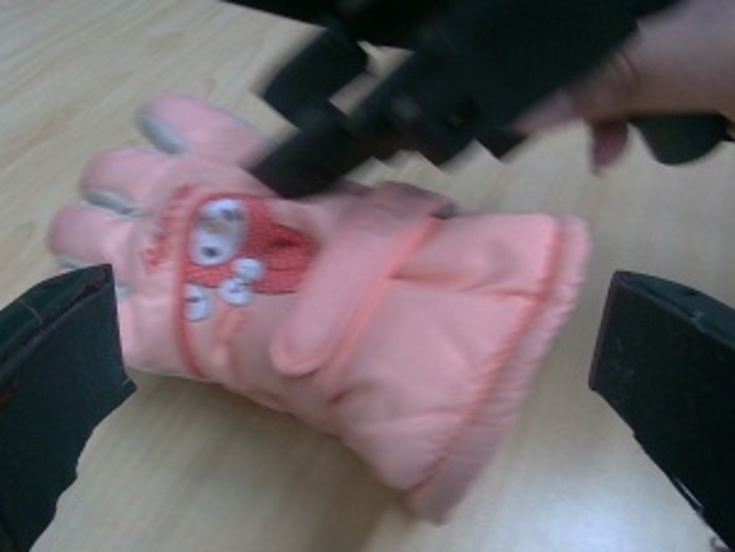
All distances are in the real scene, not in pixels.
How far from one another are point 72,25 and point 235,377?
0.392 meters

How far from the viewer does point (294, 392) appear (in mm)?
157

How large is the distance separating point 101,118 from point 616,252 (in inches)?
12.69

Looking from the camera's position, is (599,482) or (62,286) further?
(599,482)

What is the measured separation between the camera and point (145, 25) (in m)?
0.415

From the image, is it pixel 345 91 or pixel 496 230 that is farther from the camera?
pixel 345 91

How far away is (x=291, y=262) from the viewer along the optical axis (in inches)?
6.55

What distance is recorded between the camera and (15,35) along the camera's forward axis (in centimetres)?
39.4

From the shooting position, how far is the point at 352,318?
0.150 metres

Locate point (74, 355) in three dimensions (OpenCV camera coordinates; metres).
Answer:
(-0.044, 0.012, 0.075)

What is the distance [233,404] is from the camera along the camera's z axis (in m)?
0.219

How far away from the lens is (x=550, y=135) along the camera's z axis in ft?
1.171

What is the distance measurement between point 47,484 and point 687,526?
0.222 metres

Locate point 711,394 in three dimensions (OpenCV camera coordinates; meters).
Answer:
(0.046, 0.016, 0.077)

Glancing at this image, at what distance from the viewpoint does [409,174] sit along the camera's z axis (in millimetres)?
321

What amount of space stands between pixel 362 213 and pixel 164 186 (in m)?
0.073

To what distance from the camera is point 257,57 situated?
0.392 m

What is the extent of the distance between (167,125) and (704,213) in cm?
29.3

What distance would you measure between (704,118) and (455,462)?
12.0cm

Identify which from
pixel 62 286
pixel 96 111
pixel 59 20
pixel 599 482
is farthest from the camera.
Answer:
pixel 59 20

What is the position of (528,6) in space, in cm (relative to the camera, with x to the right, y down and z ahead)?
(3.4, -5.7, 11.6)

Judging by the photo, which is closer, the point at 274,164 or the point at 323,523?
the point at 274,164

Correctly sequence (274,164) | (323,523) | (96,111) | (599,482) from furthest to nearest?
(96,111) > (599,482) > (323,523) > (274,164)
